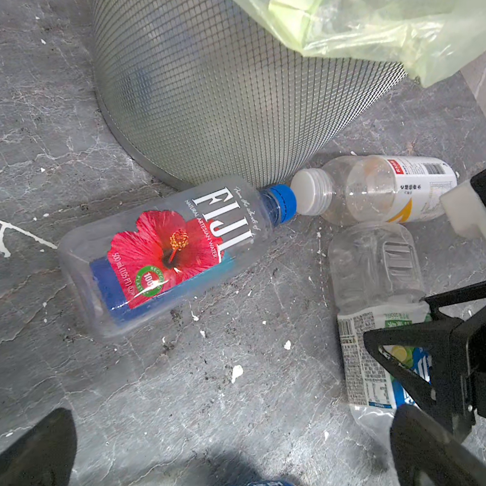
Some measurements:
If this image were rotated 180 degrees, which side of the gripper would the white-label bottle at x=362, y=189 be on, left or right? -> Left
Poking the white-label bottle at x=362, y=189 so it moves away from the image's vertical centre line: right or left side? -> Left
